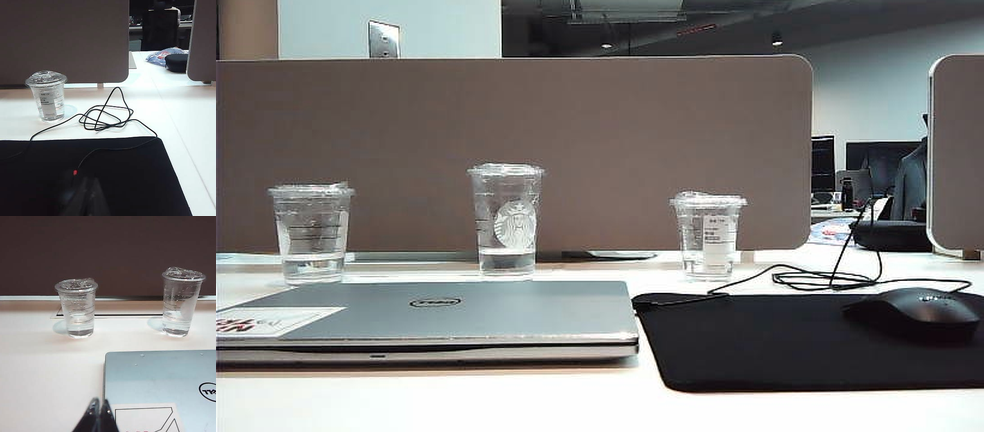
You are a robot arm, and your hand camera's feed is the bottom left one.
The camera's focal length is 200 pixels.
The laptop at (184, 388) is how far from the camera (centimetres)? 30.6
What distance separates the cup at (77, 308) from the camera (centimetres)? 45.8
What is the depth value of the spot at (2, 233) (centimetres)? 63.3
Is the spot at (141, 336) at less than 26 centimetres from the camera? no
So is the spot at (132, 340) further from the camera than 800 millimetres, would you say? no
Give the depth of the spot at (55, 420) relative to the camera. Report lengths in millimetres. 289
